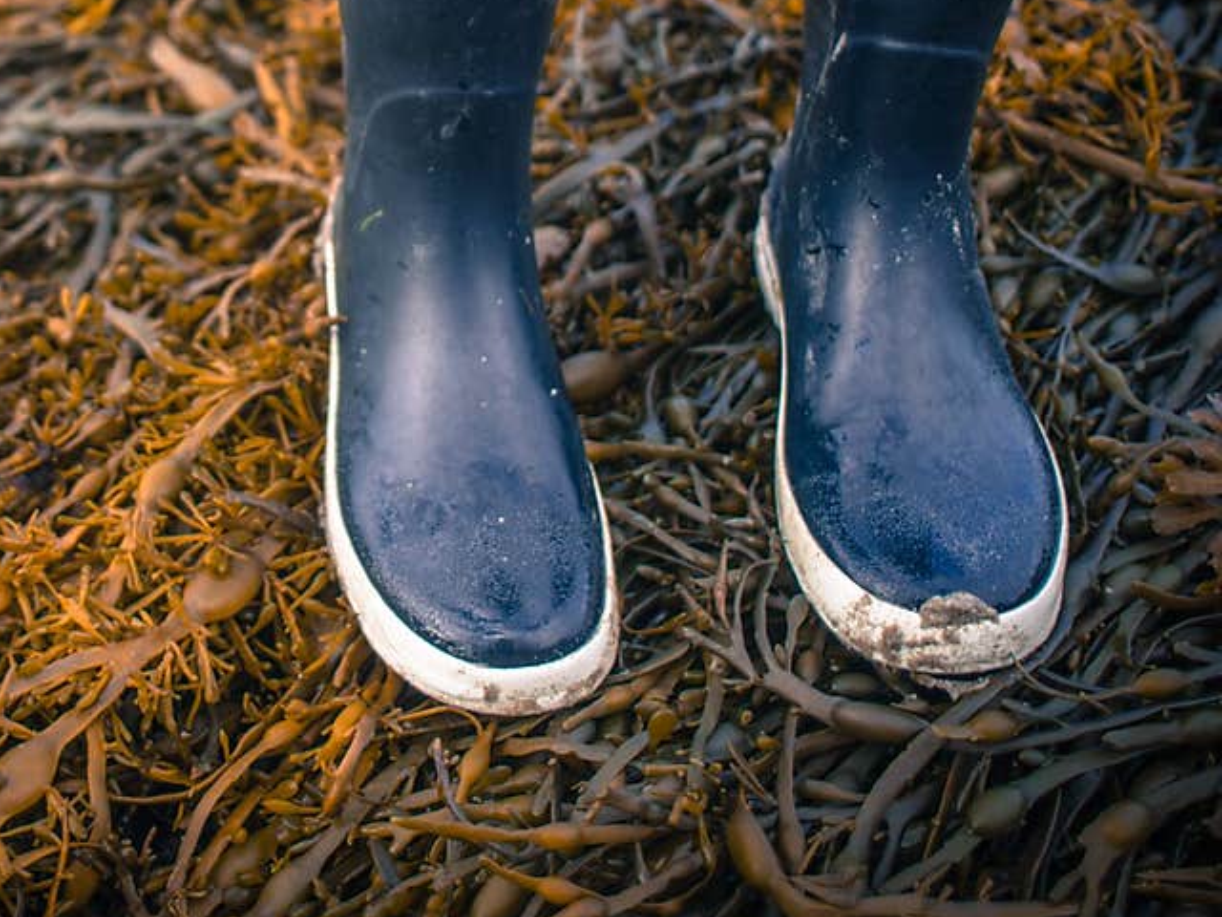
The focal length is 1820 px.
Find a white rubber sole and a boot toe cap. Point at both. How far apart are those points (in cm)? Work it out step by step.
White rubber sole: pixel (415, 644), depth: about 65.9 cm
Boot toe cap: pixel (480, 581), depth: about 65.8 cm
Offset in the image plane: about 3.3 cm
Depth offset = 65.9 - 65.8 = 0.1 cm
Distance = sqrt(offset in the image plane^2 + depth offset^2) = sqrt(3.3^2 + 0.1^2) = 3.3 cm
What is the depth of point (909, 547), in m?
0.65
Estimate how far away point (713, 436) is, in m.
0.74
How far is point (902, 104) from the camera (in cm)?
67.9
